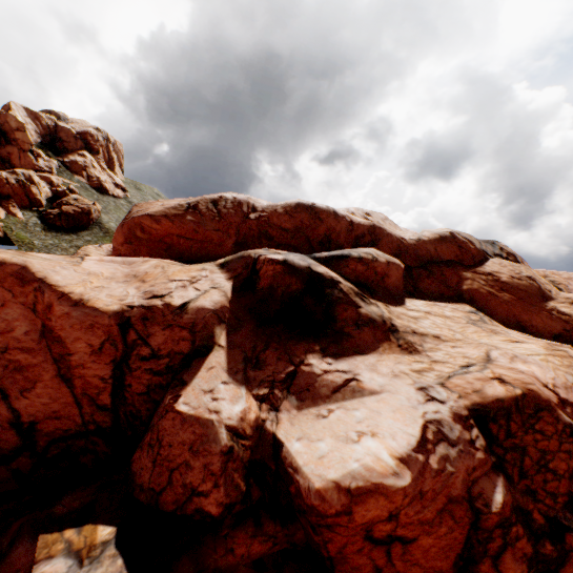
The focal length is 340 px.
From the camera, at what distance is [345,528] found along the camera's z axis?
394 inches

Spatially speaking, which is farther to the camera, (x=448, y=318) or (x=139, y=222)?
(x=139, y=222)

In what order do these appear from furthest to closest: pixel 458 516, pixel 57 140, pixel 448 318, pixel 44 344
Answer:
pixel 57 140 → pixel 448 318 → pixel 44 344 → pixel 458 516

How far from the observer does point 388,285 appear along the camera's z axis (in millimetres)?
23517

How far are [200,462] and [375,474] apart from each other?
6.08 meters

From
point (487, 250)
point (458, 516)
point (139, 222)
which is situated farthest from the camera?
point (487, 250)

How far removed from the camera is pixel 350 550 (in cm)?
1048

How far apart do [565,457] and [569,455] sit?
18 centimetres

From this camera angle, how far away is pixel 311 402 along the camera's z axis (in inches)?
578

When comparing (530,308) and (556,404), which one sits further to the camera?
(530,308)

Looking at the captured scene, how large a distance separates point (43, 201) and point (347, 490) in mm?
66013

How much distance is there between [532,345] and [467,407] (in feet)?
23.0

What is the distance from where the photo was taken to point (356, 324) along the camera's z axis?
18.2 meters

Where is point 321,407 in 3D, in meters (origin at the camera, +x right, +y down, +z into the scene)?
(1.46, 5.21, 14.35)

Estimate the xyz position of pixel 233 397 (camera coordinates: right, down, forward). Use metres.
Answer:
(-2.19, 4.61, 13.61)

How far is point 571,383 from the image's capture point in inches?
580

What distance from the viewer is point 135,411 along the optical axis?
15266 millimetres

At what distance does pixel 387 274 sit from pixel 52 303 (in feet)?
63.5

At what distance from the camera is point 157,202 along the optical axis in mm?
28500

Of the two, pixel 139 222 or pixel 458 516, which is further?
pixel 139 222

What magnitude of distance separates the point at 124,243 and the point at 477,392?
85.7 ft

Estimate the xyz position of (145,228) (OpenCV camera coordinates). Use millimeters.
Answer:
(-10483, -4255, 24588)

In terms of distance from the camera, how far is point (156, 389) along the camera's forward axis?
1529 centimetres
